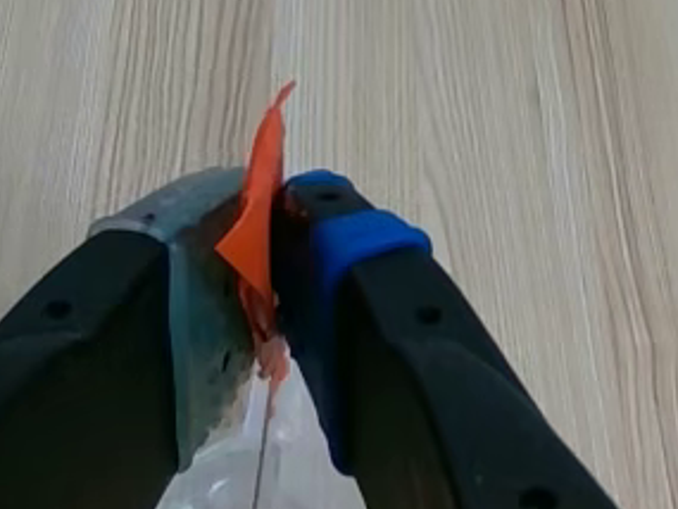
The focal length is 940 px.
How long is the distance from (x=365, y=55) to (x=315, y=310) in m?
0.392

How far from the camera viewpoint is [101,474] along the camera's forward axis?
0.091 meters

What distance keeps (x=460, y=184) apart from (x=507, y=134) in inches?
1.60

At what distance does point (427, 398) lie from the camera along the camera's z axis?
0.251 feet

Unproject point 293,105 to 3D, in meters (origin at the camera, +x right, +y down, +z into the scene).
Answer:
(-0.023, -0.075, 0.466)

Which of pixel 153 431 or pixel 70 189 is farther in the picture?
pixel 70 189

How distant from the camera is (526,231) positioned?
45.5cm

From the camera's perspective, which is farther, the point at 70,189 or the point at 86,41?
the point at 86,41

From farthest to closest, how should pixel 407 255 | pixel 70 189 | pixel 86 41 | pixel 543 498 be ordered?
pixel 86 41 > pixel 70 189 > pixel 407 255 > pixel 543 498

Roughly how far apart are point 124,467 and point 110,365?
13 mm

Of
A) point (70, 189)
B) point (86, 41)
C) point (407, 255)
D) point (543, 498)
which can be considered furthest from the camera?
point (86, 41)

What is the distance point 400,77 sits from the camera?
48.0 centimetres

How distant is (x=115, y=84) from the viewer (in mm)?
458

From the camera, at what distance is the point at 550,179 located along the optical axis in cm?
46.8

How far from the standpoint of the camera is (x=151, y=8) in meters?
0.478

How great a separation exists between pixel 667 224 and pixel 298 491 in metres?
0.226

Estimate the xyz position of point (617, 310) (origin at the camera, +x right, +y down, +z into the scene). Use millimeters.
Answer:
(133, 26, 444)

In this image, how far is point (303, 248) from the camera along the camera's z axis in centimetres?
11.1

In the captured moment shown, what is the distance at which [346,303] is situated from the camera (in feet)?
0.335

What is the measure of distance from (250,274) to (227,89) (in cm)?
35.9

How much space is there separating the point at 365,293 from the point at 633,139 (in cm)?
42.2

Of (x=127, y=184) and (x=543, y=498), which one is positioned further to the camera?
(x=127, y=184)

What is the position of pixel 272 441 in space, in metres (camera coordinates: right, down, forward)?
(-0.028, 0.078, 0.401)
